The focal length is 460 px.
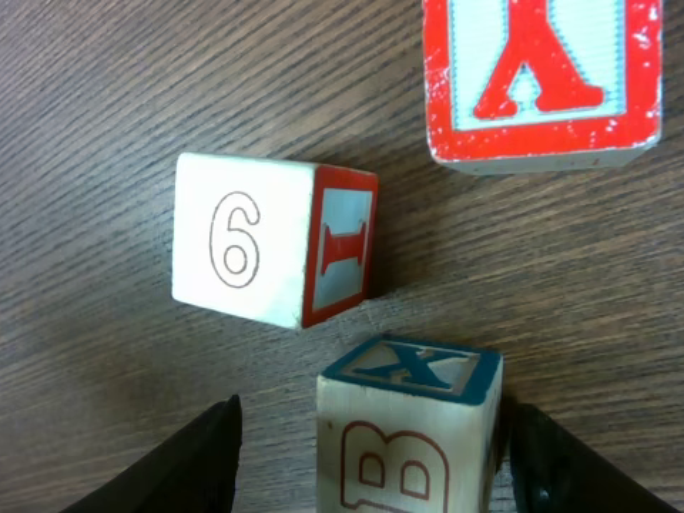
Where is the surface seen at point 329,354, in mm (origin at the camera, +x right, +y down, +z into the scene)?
(-3, 24, 115)

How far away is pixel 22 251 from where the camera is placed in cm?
16.5

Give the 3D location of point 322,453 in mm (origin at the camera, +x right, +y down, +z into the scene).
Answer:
(-3, 36, 84)

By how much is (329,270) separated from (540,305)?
44 mm

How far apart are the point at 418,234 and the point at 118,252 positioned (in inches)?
3.71

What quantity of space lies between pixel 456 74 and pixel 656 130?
28 millimetres

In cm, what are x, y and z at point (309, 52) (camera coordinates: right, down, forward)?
(-0.7, -4.8, 11.0)

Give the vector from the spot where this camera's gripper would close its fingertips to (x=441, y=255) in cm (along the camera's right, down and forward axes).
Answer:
(1.5, -3.5, 0.6)

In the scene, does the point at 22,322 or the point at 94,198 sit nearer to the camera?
the point at 94,198

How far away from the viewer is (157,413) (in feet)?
0.474

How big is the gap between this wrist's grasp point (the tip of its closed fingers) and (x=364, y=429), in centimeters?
1.7

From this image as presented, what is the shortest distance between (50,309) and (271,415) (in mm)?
90

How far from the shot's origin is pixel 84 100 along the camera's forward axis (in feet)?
0.474

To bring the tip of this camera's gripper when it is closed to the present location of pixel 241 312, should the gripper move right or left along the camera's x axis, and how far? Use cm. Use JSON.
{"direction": "left", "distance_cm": 2.5}

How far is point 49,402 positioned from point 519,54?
0.182m

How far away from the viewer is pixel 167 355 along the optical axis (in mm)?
140

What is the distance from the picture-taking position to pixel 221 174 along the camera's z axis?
0.283ft

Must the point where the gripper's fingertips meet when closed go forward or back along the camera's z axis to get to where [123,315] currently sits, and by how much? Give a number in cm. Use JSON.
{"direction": "forward", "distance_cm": 5.2}

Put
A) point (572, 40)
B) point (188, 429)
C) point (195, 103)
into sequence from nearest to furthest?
1. point (572, 40)
2. point (188, 429)
3. point (195, 103)

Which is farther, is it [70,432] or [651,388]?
[70,432]

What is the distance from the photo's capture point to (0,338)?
17.6 centimetres

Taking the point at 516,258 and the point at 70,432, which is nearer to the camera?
the point at 516,258

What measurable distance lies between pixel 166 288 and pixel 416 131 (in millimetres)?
85

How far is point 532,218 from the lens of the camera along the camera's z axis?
0.091 meters

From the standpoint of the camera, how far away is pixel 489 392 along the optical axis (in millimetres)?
78

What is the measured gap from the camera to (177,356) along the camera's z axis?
0.453ft

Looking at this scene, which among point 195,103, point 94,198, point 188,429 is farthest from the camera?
point 94,198
